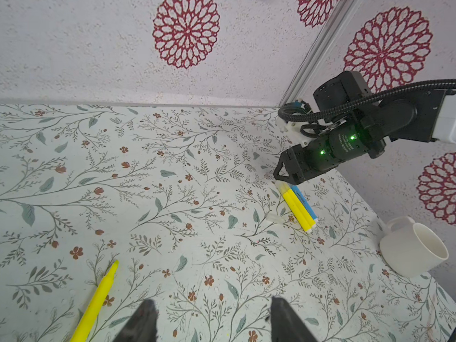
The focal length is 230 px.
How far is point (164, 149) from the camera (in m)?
0.50
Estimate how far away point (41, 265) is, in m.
0.30
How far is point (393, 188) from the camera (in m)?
0.67
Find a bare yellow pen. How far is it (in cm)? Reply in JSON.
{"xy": [88, 314], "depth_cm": 27.3}
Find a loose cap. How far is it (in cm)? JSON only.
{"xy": [276, 219], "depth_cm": 48.7}
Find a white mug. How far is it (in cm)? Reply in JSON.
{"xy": [415, 249], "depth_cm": 48.9}
